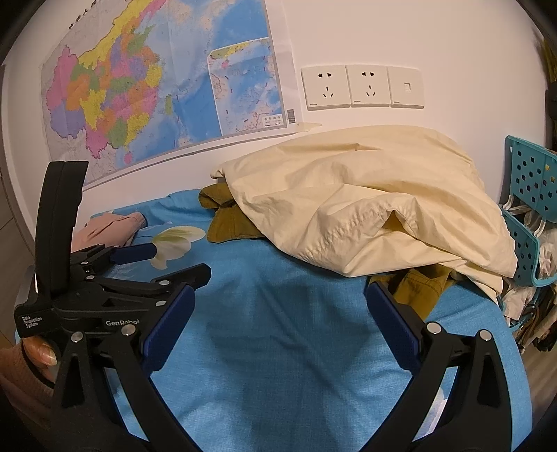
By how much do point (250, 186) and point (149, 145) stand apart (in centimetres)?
31.4

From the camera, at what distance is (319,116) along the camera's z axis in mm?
385

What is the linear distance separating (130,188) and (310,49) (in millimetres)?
579

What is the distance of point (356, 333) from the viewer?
0.187 metres

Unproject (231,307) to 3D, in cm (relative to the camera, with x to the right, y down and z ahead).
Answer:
(-5.7, 9.9, 23.9)

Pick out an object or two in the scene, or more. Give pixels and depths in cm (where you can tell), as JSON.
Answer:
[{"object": "crumpled cream garment", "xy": [376, 205]}, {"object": "map", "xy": [157, 87], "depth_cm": 34.7}, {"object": "olive-brown garment", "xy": [230, 223]}, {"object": "teal perforated rack", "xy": [529, 202]}]

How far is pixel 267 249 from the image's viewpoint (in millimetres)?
311

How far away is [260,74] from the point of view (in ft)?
1.116

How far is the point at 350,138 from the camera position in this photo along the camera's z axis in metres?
0.335

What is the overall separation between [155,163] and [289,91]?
1.189 feet

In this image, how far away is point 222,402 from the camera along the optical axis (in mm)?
146

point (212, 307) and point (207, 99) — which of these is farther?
point (207, 99)

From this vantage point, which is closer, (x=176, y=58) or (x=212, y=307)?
(x=212, y=307)

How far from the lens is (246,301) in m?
0.243

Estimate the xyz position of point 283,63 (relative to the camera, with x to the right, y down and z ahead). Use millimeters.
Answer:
(9, -307, 324)

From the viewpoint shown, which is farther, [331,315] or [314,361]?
[331,315]

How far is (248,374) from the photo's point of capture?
0.169 meters

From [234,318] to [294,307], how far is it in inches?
2.75
